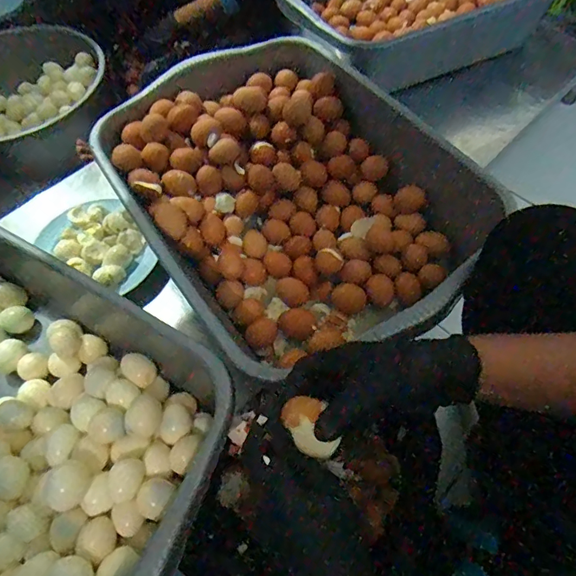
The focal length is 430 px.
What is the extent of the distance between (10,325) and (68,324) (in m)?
0.12

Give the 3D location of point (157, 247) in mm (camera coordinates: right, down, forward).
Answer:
(-178, -55, 589)

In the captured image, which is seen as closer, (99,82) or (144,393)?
(144,393)

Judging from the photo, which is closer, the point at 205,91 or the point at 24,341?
the point at 24,341

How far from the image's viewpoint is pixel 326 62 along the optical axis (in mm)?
781

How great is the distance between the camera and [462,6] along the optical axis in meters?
1.06

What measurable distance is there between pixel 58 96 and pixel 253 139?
0.63 m

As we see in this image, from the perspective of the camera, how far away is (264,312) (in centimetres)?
67.1

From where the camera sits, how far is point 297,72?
0.81m

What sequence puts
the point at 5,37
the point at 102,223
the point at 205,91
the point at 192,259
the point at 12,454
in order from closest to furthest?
the point at 12,454 < the point at 192,259 < the point at 102,223 < the point at 205,91 < the point at 5,37

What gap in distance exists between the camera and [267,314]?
672mm

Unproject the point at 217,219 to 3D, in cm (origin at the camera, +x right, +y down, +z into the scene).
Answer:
(-11.3, -11.1, 69.4)

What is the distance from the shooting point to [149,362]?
607mm

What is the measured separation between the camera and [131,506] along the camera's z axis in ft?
1.64

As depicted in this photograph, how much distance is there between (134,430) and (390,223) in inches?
19.18

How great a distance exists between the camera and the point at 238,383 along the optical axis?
0.48 m

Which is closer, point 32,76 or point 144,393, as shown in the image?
point 144,393

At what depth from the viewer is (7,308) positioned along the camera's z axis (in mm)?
674

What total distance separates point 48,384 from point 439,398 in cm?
53.5

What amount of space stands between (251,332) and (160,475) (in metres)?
0.23

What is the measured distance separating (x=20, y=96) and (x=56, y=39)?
0.19 m

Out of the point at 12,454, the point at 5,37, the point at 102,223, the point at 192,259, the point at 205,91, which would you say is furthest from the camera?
the point at 5,37

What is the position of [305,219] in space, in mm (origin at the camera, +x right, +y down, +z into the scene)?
(30, -117, 739)
